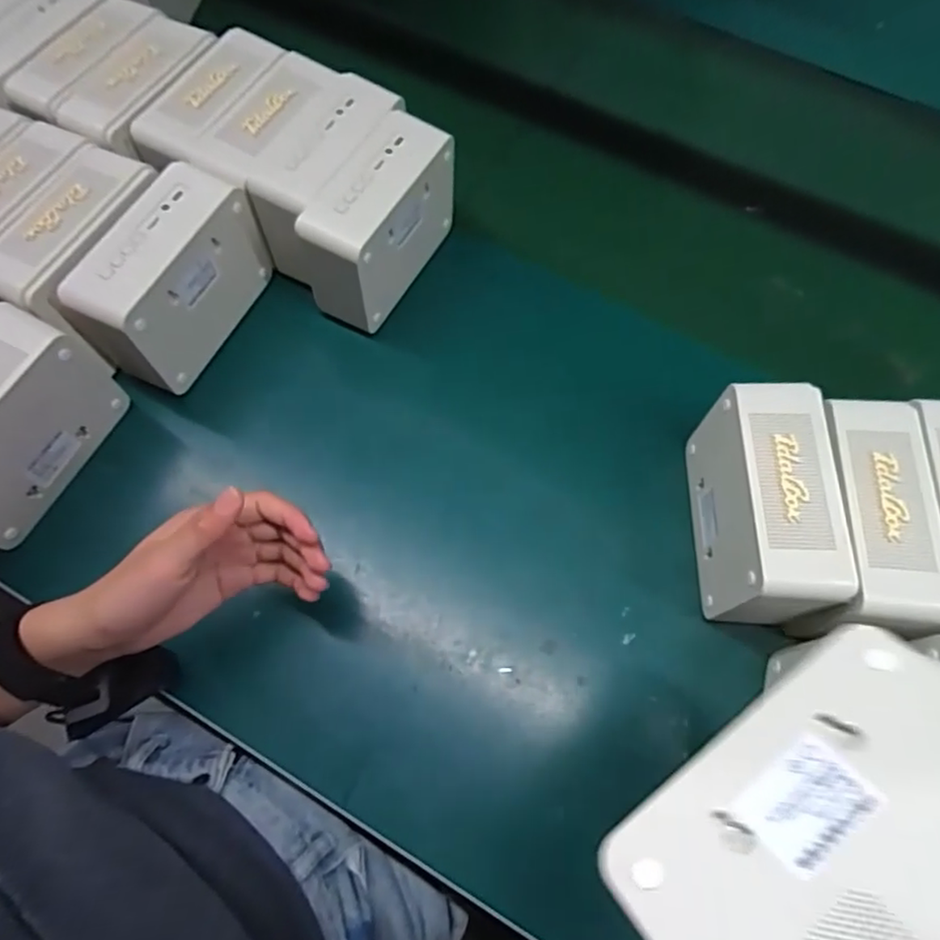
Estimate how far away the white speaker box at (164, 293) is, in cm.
46.4
